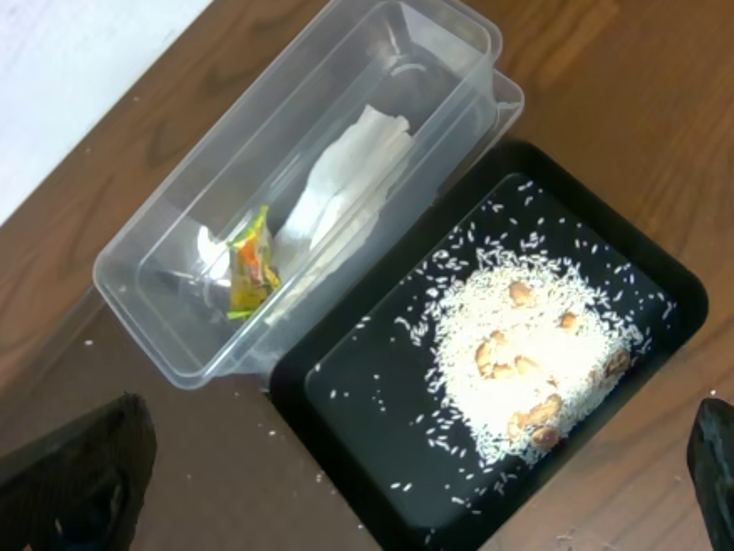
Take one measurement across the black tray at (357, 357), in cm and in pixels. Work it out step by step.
Real span ≈ 28.6 cm
Edge pixels: (341, 492), (618, 216)
Span in the image = √((618 − 341)² + (492 − 216)²) = 391 px
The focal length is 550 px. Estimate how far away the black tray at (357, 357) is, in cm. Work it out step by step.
Distance = focal length × real span ÷ span in the image = 550 × 28.6 ÷ 391 = 40.2 cm
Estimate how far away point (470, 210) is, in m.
0.438
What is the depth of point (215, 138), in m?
0.405
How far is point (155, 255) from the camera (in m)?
0.421
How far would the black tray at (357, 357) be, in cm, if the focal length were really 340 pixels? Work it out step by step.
Distance = focal length × real span ÷ span in the image = 340 × 28.6 ÷ 391 = 24.9 cm
